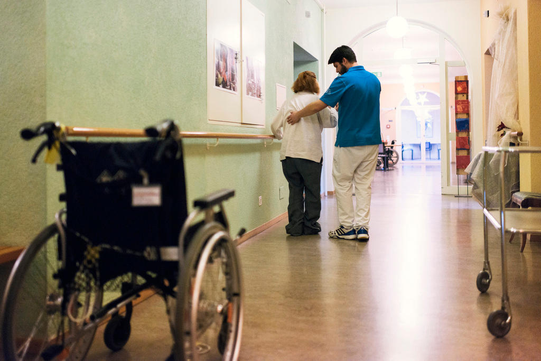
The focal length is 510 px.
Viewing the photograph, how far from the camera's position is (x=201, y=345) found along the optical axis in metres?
1.90

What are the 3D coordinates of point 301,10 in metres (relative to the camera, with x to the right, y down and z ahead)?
(0.43, -2.31, 6.87)

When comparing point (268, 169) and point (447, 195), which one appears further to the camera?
point (447, 195)

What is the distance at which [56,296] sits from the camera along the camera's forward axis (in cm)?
160

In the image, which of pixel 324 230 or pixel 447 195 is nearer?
pixel 324 230

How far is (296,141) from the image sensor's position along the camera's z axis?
15.3ft

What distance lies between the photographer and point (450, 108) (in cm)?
949

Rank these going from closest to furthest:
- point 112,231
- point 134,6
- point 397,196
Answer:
point 112,231 → point 134,6 → point 397,196

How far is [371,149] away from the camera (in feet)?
14.4

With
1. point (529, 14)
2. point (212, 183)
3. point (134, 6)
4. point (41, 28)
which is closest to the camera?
point (41, 28)

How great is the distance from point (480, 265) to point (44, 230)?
2.95 m

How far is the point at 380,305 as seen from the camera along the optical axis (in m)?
2.68

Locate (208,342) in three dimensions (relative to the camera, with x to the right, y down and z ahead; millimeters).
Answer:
(-224, 586, 1824)

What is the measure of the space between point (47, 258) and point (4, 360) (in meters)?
0.70

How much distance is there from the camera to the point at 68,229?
1.63 m

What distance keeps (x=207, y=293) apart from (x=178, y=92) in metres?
1.81

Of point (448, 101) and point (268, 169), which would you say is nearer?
point (268, 169)

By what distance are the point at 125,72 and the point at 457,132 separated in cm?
672

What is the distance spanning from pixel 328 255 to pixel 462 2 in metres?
5.98

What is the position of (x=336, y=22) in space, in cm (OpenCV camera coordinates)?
(112, -269, 859)

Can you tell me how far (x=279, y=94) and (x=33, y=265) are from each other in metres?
3.94

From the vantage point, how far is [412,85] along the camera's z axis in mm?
14969

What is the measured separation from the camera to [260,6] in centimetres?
495
